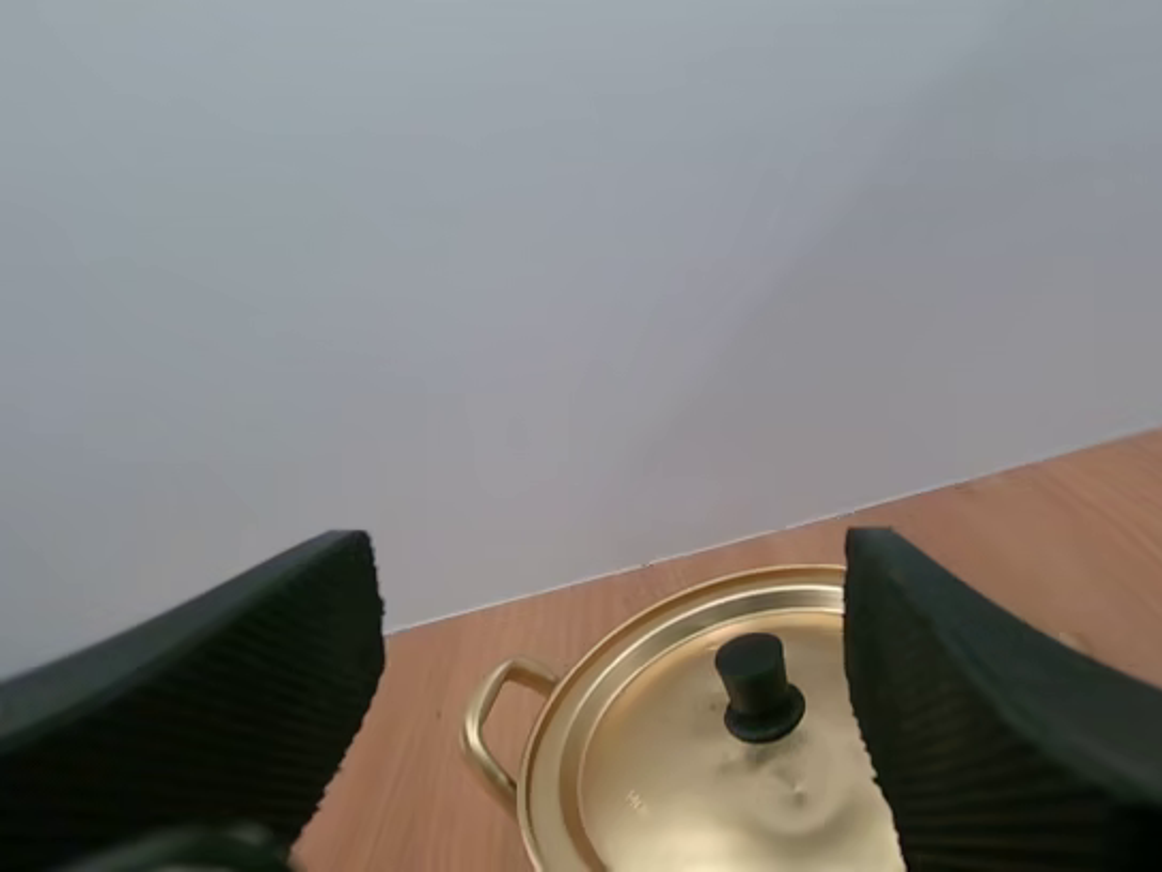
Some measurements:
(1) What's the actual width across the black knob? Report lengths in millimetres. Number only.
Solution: 21
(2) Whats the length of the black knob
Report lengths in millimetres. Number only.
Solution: 33
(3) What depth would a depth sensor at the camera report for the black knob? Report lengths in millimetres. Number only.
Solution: 264
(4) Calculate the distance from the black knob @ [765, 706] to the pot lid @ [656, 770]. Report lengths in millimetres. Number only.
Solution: 41
